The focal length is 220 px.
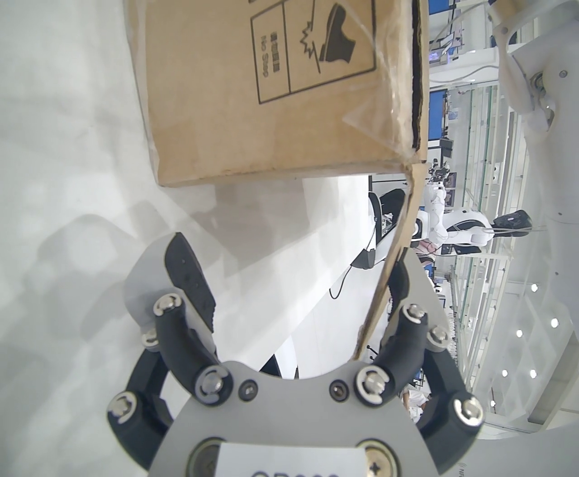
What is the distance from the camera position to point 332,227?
0.46 meters

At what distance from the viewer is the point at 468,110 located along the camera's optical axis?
5.52m

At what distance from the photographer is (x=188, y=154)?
0.13 metres

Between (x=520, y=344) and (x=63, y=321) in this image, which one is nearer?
(x=63, y=321)

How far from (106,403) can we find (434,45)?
6.66 metres

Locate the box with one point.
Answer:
(281, 89)

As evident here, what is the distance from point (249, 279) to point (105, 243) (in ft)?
0.46

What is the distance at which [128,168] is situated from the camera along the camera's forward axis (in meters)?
0.14

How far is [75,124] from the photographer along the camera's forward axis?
0.369 ft

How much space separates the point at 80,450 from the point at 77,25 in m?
0.25

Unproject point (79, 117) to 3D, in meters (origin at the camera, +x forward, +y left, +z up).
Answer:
(0.114, 0.123, 0.069)

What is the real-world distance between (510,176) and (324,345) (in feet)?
20.84

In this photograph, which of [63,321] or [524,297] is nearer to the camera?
[63,321]

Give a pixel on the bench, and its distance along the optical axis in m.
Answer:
(68, 134), 0.110 m

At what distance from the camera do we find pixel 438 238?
1606 millimetres

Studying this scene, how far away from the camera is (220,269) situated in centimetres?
20.8

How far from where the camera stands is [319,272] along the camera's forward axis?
410 mm

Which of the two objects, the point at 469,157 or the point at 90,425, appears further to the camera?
the point at 469,157

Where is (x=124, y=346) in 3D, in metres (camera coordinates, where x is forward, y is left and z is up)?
(0.139, 0.116, -0.073)
